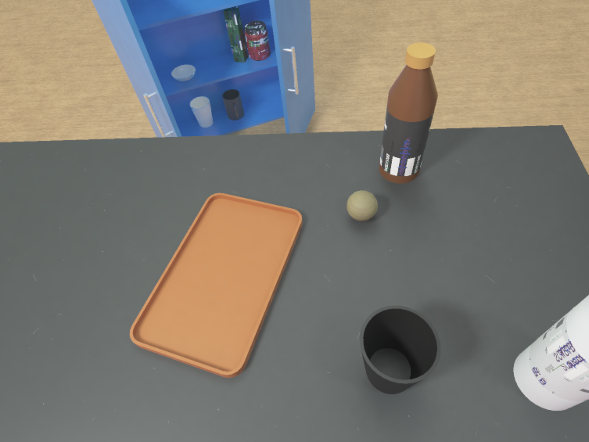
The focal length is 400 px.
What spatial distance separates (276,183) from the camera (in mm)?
579

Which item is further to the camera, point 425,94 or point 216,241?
point 216,241

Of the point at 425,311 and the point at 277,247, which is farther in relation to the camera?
the point at 277,247

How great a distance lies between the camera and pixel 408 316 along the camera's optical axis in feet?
1.21

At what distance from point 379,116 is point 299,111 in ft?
1.22

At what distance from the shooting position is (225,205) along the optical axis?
21.97 inches

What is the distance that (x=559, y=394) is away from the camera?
0.34m

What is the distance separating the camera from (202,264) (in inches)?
19.83

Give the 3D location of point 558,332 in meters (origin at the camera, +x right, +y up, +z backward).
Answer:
(0.214, -0.090, -0.320)

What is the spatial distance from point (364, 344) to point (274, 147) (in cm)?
35.8

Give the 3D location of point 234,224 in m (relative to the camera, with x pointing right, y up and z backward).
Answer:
(-0.081, -0.005, -0.536)

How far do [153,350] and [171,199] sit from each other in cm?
22.6

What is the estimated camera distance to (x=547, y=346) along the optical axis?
336mm

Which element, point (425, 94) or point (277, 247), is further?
point (277, 247)

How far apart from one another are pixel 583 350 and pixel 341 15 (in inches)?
88.00

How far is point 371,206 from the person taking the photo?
1.636 ft

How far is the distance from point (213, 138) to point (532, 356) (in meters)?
0.52

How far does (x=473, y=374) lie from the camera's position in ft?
1.32

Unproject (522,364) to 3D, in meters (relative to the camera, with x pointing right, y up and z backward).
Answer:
(0.220, -0.139, -0.383)

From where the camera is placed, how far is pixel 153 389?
0.42 metres

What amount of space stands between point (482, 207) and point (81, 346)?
52.1cm
